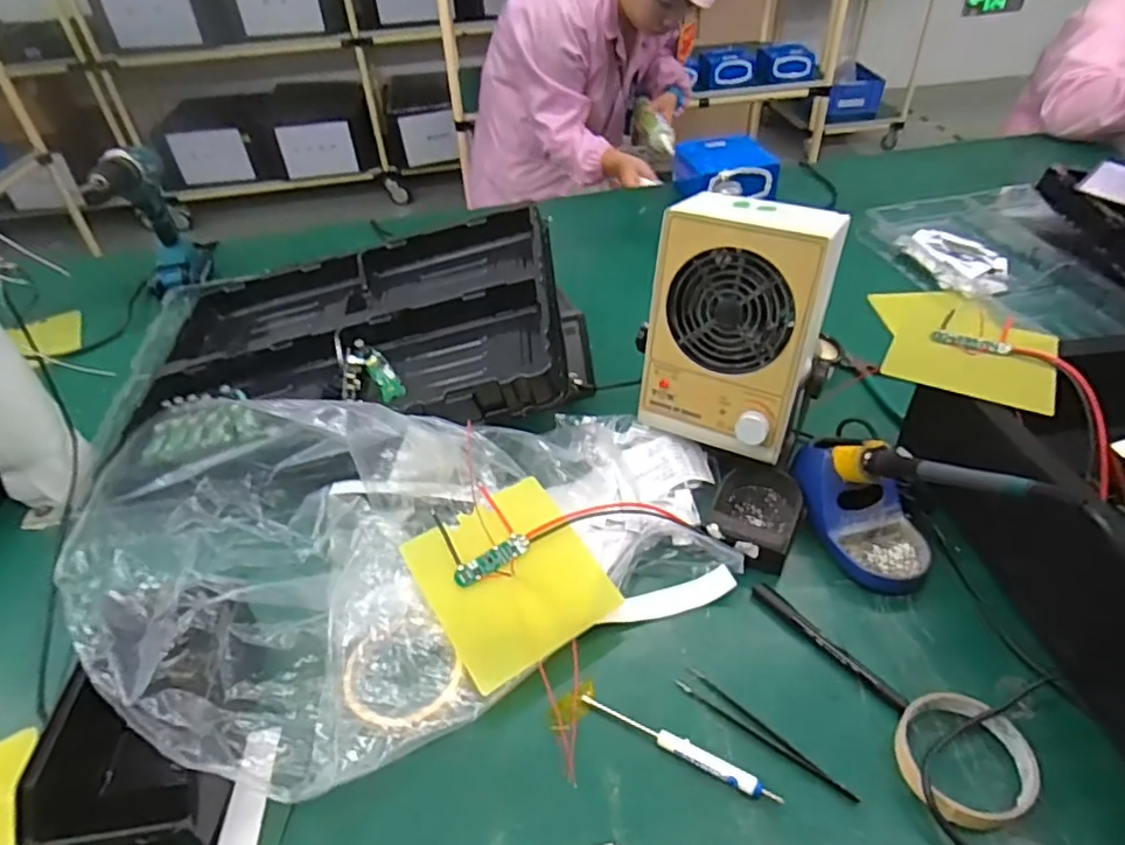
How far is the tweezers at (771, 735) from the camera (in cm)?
47.4
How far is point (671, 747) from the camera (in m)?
0.459
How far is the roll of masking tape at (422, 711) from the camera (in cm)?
47.7
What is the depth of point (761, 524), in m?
0.590
